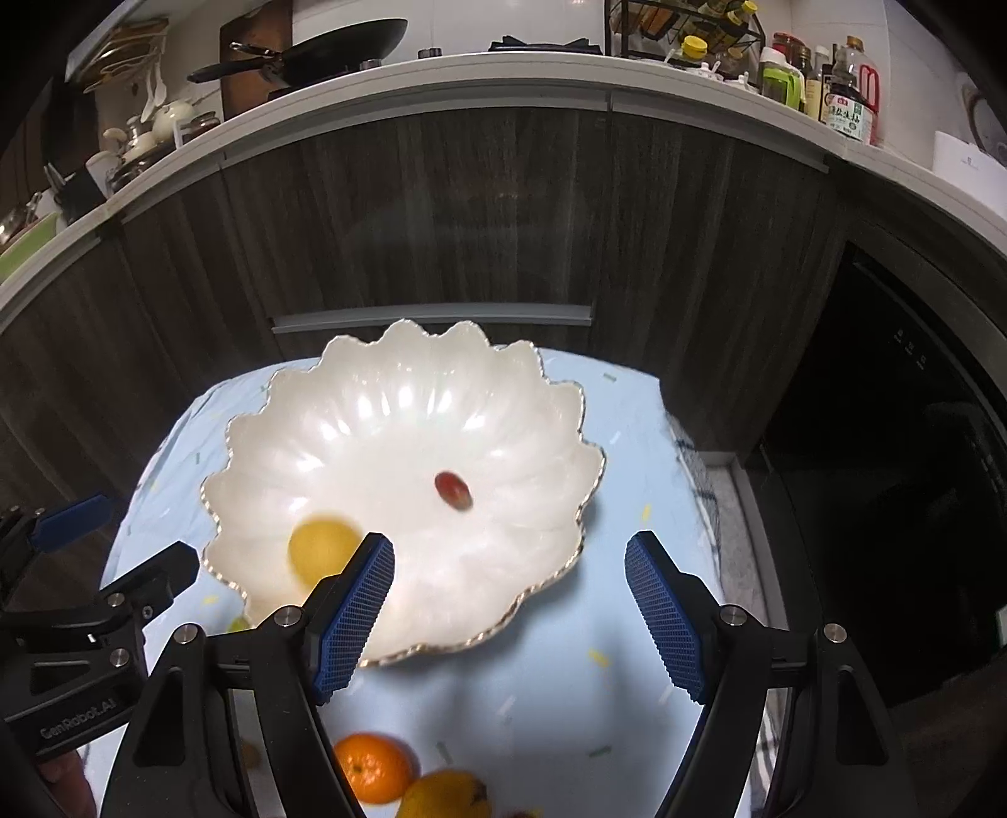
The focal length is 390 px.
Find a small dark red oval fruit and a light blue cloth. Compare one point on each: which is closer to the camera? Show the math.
Small dark red oval fruit: at (452, 489), depth ~ 27.1 cm
Light blue cloth: at (564, 711), depth ~ 18.4 cm
Depths: 18.4 < 27.1
Closer: light blue cloth
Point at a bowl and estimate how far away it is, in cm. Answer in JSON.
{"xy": [351, 438], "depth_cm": 32.4}
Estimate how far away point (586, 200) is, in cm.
45.0
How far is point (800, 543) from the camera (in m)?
0.534
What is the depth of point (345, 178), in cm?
42.8
